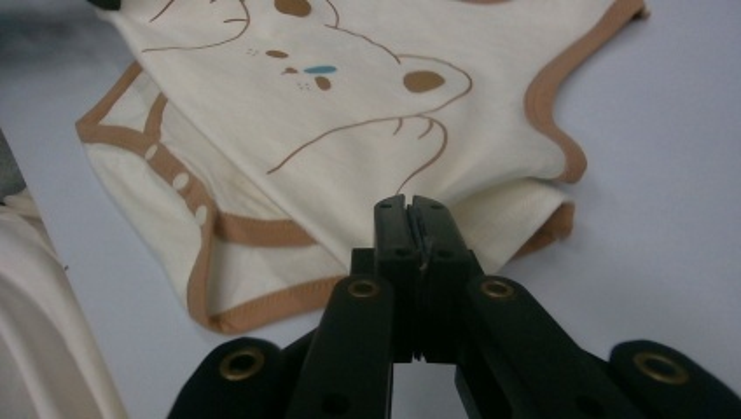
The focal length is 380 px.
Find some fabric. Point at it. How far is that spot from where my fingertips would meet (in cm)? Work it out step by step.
Where the fingertips would meet: pixel (399, 231), depth: about 11.2 cm
Fabric: pixel (304, 109), depth: about 19.3 cm
Forward = object depth - fingertip depth = 19.3 - 11.2 = 8.1 cm
Right of the fingertips: about -4.2 cm
Down from the fingertips: about -5.7 cm
Straight-line distance = sqrt(forward^2 + right^2 + down^2) = sqrt(8.1^2 + (-4.2)^2 + (-5.7)^2) = 10.8 cm
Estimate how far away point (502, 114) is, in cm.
17.7
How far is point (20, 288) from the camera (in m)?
0.217
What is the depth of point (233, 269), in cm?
15.5
